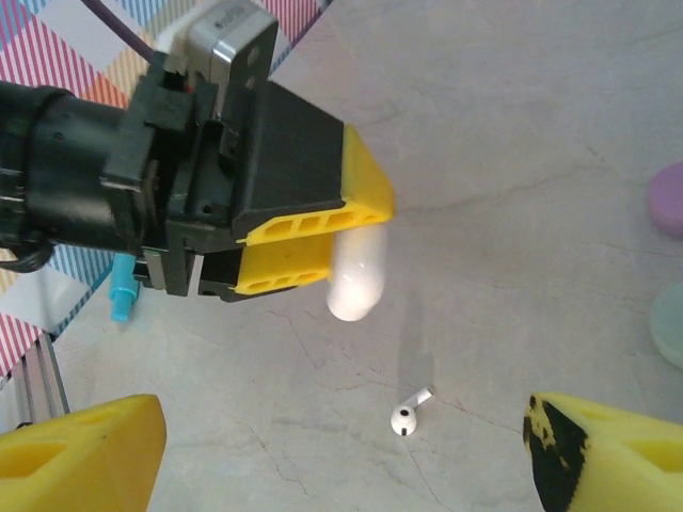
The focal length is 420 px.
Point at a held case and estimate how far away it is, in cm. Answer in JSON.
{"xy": [358, 280], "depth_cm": 16.4}
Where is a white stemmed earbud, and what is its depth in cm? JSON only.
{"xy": [409, 414], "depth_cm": 23.9}
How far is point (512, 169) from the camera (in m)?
0.312
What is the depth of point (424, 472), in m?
0.235
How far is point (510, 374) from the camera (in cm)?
23.7
